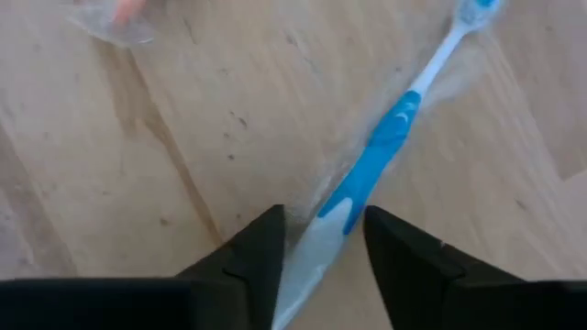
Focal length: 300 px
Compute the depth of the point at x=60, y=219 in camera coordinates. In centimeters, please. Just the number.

7.8

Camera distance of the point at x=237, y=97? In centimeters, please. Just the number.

8.6

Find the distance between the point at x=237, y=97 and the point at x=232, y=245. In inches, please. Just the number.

1.6

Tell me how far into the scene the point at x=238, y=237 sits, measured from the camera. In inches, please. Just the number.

3.0

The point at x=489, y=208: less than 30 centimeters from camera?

Yes.

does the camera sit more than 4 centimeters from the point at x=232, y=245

Yes.

